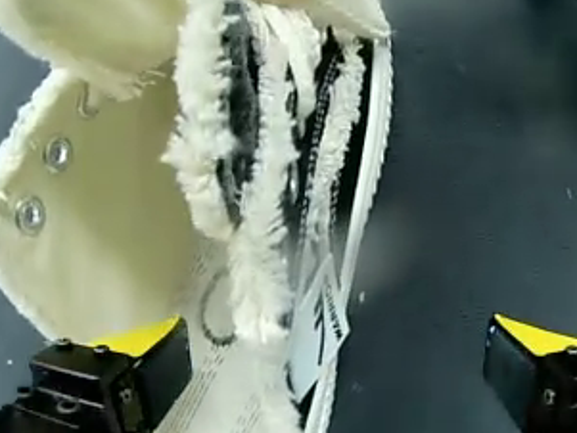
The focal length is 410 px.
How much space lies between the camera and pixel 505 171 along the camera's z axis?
16.0 cm

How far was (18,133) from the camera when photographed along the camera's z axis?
3.31 inches

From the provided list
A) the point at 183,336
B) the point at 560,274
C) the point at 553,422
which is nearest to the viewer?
the point at 553,422

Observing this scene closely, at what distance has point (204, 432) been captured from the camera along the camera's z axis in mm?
156

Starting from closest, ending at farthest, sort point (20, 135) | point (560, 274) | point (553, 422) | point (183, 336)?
point (553, 422), point (20, 135), point (183, 336), point (560, 274)

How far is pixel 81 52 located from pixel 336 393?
0.16 meters

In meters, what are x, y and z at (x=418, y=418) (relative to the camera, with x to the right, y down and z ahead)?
(0.054, 0.090, 0.155)

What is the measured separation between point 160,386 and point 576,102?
20.9cm

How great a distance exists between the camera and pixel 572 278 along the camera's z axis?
15.0 centimetres

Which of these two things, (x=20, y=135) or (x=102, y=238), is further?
(x=102, y=238)

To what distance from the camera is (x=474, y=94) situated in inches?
6.47

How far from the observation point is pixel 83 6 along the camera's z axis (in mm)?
74

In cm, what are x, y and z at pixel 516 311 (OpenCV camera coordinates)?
(9.8, 4.4, 15.3)

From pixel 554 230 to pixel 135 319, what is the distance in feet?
0.59

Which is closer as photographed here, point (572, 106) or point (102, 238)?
point (102, 238)

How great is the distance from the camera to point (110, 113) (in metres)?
0.11

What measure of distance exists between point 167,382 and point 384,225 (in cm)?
10.6

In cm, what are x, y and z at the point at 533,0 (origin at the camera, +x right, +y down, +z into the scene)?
(12.8, -11.4, 16.3)

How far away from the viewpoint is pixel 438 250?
16.1cm

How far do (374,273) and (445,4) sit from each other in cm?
13.5

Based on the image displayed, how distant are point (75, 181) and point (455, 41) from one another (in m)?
0.17

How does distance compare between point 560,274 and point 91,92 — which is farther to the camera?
point 560,274

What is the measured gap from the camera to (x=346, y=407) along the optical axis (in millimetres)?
160
